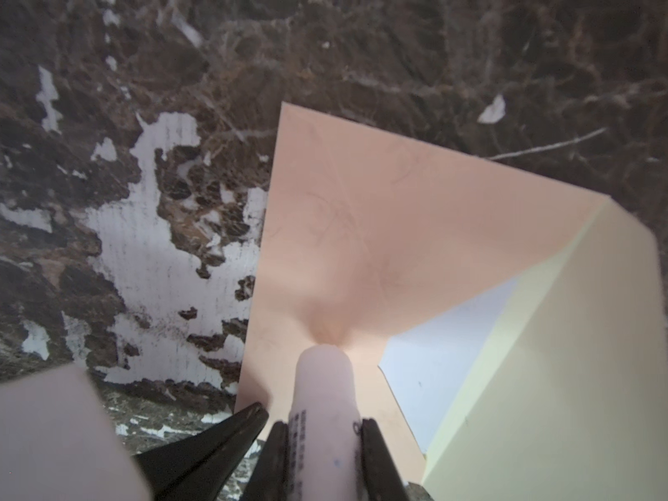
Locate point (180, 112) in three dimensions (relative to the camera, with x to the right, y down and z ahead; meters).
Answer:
(-0.055, -0.046, 0.097)

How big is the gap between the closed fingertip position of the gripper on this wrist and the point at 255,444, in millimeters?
94

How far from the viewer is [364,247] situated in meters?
0.112

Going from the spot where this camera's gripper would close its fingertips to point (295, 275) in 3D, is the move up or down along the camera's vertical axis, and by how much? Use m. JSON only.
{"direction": "up", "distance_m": 0.041}

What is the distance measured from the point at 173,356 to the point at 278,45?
0.138 metres

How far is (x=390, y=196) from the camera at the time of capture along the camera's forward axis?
0.341 feet

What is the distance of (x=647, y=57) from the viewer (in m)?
0.087

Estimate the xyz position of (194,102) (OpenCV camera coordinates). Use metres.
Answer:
(-0.049, -0.049, 0.096)

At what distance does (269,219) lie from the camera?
10.9 cm

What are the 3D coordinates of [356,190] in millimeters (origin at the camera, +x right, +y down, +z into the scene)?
(8, -21, 104)

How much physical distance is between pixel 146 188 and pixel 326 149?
7.3 cm

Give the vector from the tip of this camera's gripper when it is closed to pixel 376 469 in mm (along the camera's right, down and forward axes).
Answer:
(16, -1, -26)

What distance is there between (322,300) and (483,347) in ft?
0.236

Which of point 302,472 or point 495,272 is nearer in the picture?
point 302,472

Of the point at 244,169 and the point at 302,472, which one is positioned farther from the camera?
the point at 244,169

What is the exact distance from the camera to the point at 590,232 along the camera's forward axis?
0.346ft

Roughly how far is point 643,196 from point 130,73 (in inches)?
7.11

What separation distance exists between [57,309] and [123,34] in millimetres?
123

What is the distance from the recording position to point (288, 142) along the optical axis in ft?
0.326

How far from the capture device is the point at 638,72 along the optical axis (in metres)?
0.088

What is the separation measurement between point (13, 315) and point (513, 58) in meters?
0.238

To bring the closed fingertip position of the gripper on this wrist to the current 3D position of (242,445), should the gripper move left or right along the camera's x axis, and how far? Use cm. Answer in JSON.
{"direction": "left", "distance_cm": 3.5}

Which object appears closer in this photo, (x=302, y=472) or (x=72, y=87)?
(x=302, y=472)

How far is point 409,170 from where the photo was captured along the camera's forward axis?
101 mm

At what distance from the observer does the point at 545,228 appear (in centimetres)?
10.6
